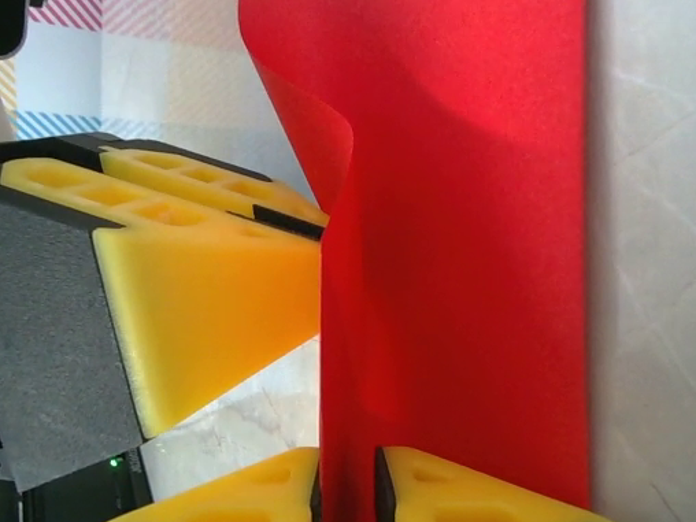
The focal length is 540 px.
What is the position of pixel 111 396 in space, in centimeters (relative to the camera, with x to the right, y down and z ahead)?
(-3.8, 2.2, 8.6)

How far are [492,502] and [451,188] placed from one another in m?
0.05

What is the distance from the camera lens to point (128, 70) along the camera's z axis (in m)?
0.38

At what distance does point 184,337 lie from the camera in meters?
0.09

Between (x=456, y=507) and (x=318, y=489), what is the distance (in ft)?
0.06

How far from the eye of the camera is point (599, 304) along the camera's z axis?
7.1 cm

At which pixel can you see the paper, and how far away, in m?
[474, 213], 0.087 m

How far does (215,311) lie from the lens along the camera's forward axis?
0.09 meters

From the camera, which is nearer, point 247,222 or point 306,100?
point 247,222

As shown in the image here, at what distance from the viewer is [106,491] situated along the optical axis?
0.39 metres

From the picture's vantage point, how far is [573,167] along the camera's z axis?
0.238ft

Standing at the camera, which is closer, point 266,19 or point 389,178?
point 389,178

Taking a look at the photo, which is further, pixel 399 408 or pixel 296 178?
pixel 296 178

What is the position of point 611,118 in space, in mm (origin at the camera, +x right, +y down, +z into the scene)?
(33, -18, 68)

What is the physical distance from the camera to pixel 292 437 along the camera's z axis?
15.8 cm

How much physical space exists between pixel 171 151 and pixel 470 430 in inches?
3.81

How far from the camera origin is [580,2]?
0.07 m
